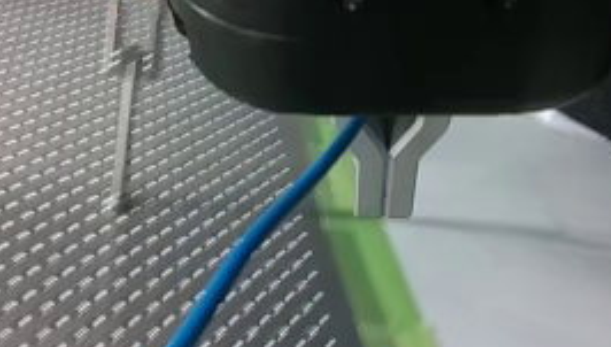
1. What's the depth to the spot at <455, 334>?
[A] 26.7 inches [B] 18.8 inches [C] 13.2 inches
[B] 18.8 inches
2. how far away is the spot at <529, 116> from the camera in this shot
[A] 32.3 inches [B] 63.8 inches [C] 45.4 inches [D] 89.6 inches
[A] 32.3 inches
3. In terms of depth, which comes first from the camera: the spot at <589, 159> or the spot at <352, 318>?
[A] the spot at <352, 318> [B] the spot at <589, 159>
[A] the spot at <352, 318>
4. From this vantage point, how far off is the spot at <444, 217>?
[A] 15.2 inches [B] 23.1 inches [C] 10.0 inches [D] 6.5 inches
[B] 23.1 inches
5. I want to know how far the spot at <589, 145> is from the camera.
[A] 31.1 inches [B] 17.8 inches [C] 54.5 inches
[A] 31.1 inches
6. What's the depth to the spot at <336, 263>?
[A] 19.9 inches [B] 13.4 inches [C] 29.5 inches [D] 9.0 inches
[A] 19.9 inches
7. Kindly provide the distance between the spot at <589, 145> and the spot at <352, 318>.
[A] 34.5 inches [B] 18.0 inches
[B] 18.0 inches
